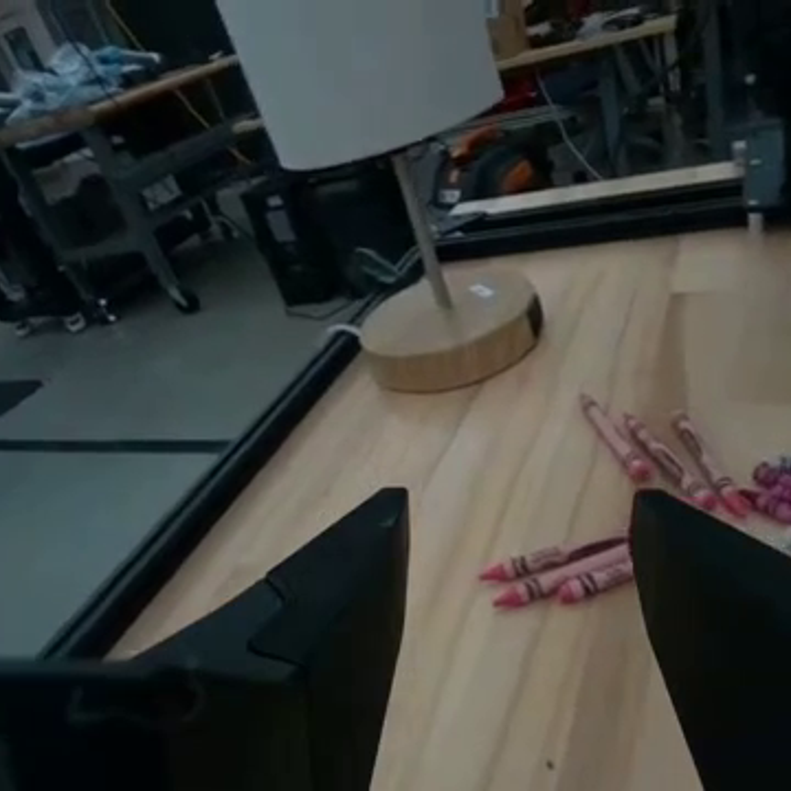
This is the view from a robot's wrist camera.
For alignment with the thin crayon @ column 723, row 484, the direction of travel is right.
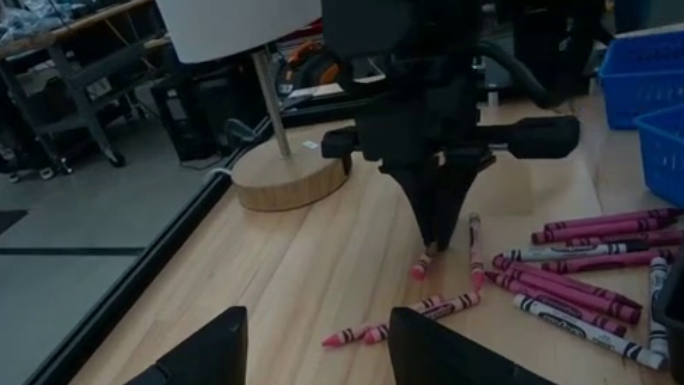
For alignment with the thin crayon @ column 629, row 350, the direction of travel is right.
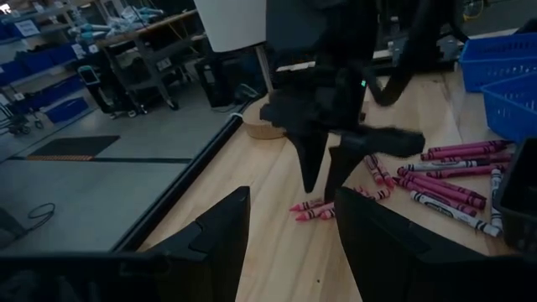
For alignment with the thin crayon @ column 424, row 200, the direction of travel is right.
